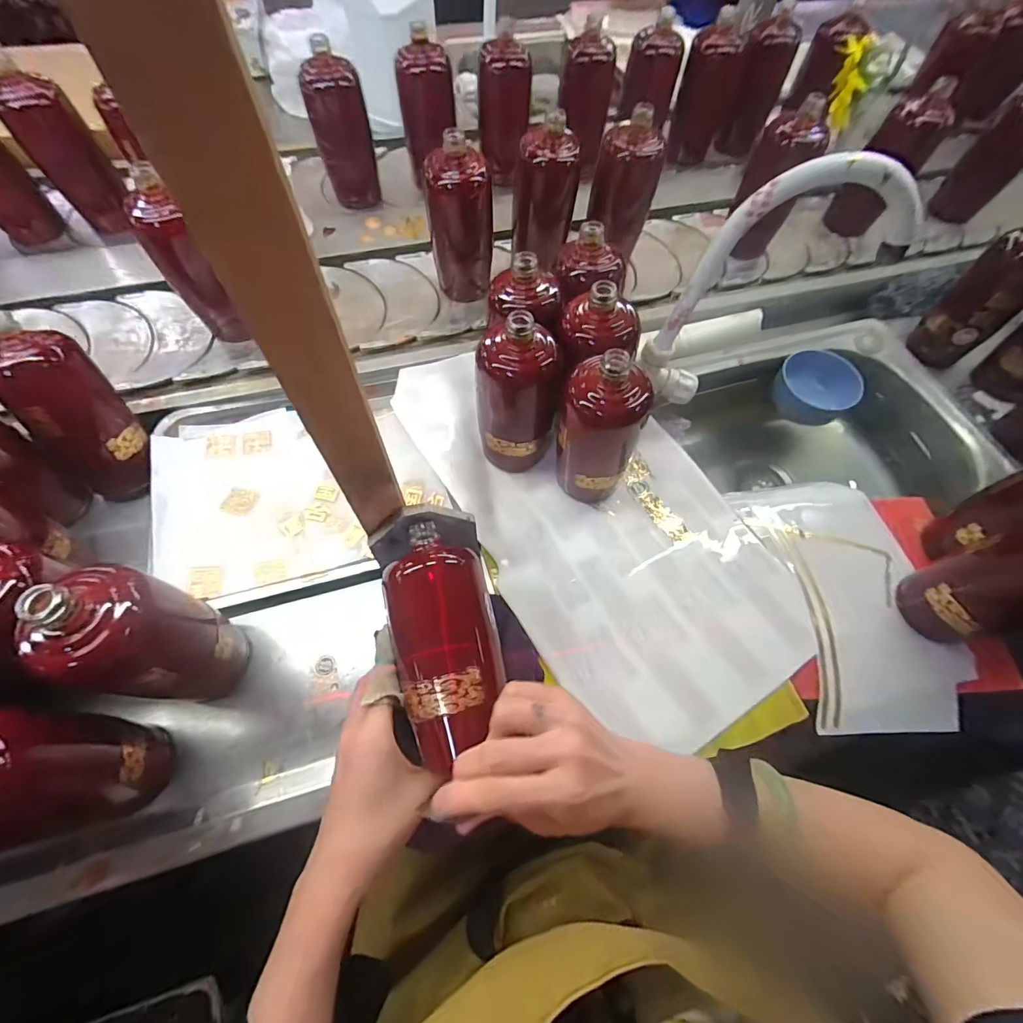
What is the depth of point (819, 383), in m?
0.627
